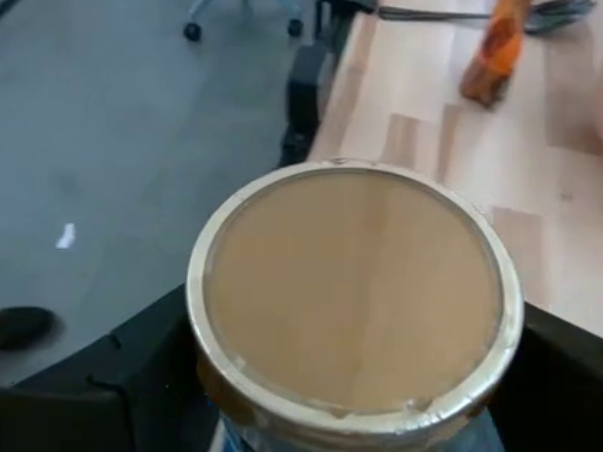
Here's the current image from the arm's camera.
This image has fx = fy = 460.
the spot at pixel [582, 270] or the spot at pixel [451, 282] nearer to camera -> The spot at pixel [451, 282]
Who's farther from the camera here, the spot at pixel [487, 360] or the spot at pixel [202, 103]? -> The spot at pixel [202, 103]
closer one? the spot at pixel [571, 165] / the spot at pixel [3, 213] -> The spot at pixel [571, 165]
